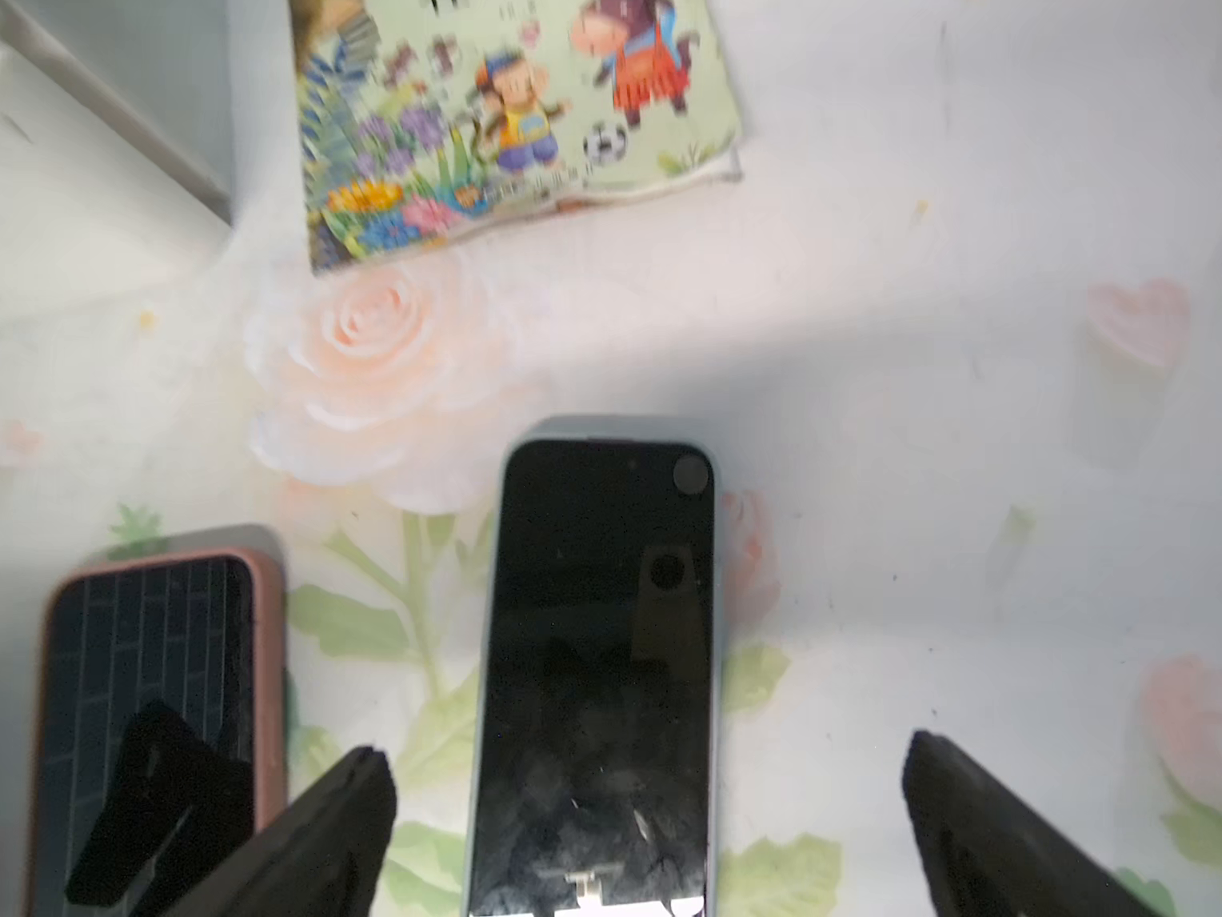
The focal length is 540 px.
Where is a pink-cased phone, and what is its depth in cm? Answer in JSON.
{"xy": [139, 631], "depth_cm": 17.4}
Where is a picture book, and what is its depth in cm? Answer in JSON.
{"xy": [507, 88], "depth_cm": 21.8}
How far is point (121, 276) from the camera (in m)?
0.201
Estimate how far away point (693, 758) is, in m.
0.162
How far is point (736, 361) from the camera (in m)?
0.196
